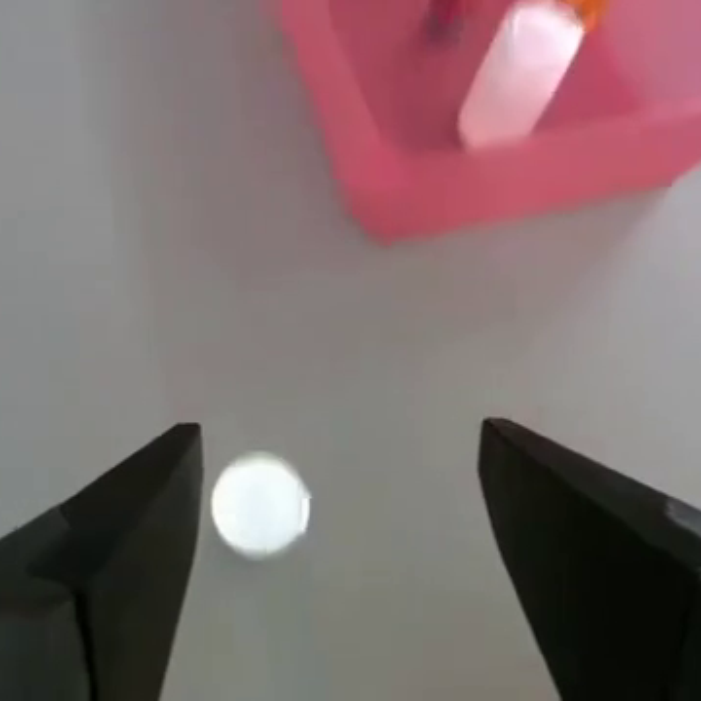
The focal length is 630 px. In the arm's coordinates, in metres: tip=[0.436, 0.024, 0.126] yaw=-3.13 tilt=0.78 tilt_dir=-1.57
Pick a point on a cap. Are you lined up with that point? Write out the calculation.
Cap: pixel (258, 501)
Spot straight below the gripper: (317, 544)
Error right in the picture: about -0.019 m
Error up in the picture: about 0.004 m
Picture right, in the arm's axes = (cos(yaw), sin(yaw)) = (cos(-3.13), sin(-3.13)) = (-1.000, -0.012)
Picture up, in the arm's axes = (-sin(yaw), cos(yaw)) = (0.012, -1.000)
Move = error right * picture right + error up * picture up = -0.019 * (-1.000, -0.012) + 0.004 * (0.012, -1.000) = (0.019, -0.004) m
Target = tip + move = (0.436, 0.024) + (0.019, -0.004) = (0.455, 0.020) m
Distance to move = sqrt(0.019^2 + (-0.004)^2) = 0.019 m
Lined up (within 0.02 m)? 0.019 < 0.02, so yes
